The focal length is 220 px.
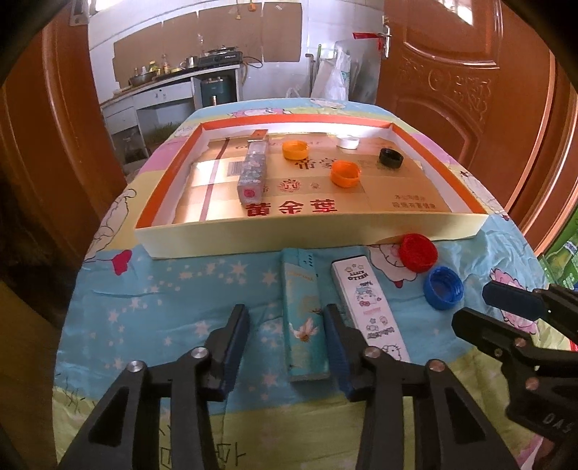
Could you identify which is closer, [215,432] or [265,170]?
[215,432]

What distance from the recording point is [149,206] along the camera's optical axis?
0.480 ft

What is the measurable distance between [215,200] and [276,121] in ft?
0.570

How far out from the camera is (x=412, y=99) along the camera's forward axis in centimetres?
62.7

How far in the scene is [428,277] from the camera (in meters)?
0.130

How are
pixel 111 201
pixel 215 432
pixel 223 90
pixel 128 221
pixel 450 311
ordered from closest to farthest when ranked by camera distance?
pixel 215 432
pixel 450 311
pixel 128 221
pixel 111 201
pixel 223 90

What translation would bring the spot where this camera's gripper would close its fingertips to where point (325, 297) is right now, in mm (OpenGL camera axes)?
(24, 7, -2)

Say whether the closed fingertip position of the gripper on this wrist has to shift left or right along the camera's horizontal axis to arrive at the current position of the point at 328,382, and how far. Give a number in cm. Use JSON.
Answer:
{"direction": "right", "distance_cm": 2.2}

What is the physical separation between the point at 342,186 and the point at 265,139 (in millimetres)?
115

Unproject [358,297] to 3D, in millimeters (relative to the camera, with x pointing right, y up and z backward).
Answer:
(42, -26, -123)

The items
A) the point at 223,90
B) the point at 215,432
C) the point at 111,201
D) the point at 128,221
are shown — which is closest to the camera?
the point at 215,432

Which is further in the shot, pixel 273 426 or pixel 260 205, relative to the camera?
pixel 260 205

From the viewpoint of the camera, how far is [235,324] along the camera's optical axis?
97 millimetres

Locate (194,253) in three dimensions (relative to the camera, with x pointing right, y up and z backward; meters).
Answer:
(-0.066, -0.001, -0.149)

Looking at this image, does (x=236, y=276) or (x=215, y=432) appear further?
(x=236, y=276)

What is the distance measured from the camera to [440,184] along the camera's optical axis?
8.20 inches

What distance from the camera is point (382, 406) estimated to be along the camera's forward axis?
5.0cm

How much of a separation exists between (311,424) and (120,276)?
0.546 feet

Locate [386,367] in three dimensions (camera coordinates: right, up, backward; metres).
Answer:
(0.036, -0.041, -0.066)

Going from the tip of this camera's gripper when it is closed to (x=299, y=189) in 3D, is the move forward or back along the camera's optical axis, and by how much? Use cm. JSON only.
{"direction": "forward", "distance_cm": 6.9}

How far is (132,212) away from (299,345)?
0.659 ft

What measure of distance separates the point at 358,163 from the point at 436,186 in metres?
0.102

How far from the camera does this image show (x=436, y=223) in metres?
0.146

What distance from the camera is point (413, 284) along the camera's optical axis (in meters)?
0.137

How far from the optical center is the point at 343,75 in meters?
1.060

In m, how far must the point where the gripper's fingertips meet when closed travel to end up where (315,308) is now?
0.020
